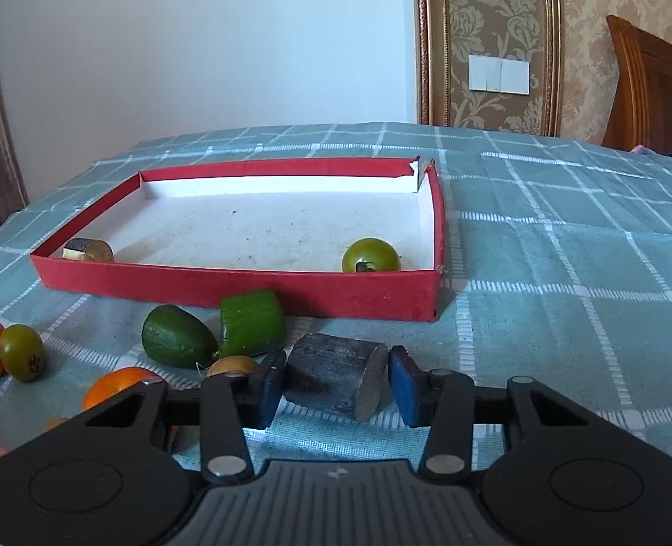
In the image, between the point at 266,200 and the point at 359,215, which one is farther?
the point at 266,200

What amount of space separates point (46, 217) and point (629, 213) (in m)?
0.723

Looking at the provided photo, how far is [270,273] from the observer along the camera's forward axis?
192mm

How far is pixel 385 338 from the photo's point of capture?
0.643ft

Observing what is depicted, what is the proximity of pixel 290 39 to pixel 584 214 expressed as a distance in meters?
0.771

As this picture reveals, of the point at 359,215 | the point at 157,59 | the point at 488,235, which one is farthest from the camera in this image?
the point at 157,59

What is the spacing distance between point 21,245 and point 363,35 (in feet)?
2.735

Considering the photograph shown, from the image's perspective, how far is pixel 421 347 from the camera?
18.8 cm

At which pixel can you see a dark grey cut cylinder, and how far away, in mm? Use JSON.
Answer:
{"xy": [336, 375], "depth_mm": 120}

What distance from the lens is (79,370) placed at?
17.7cm

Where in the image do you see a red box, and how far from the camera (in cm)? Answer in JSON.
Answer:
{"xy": [240, 284], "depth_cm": 19.9}

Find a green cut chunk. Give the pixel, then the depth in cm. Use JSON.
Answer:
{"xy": [251, 322], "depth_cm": 17.7}

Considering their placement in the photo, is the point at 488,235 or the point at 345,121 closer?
the point at 488,235

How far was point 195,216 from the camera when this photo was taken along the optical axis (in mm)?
333

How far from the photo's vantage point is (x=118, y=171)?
0.530 metres

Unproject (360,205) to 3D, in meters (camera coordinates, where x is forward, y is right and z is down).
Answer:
(0.329, 0.021, -0.060)

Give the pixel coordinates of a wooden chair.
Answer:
(658, 91)

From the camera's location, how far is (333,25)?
75.4 centimetres

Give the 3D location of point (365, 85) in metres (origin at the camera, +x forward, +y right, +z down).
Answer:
(0.842, 0.072, -0.467)

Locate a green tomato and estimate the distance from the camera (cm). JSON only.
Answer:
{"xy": [370, 257], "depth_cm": 20.8}

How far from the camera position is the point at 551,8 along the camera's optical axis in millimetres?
650

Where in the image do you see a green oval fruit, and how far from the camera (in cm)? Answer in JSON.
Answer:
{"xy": [178, 336], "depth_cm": 17.2}

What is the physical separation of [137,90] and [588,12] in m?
1.281
